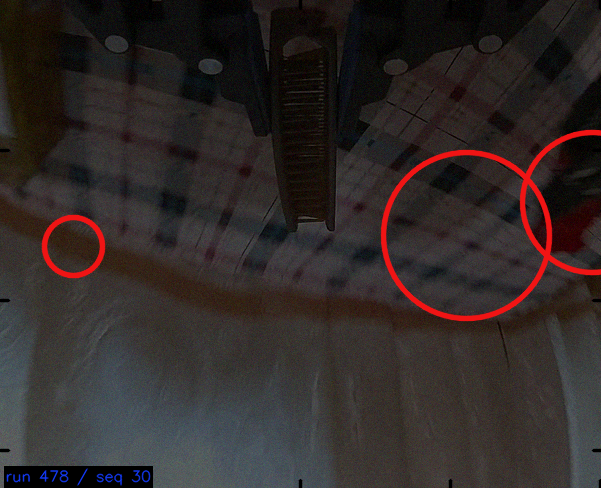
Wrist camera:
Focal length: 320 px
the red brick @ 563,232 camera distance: 129 millimeters
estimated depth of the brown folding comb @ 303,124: 111 millimeters
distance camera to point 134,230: 264 millimeters
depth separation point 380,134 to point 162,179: 41 millimeters
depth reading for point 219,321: 306 millimeters
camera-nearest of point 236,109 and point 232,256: Point 236,109
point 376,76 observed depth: 79 millimeters
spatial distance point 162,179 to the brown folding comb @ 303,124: 140 millimeters
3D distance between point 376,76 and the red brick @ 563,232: 140 millimeters
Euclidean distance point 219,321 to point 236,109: 216 millimeters
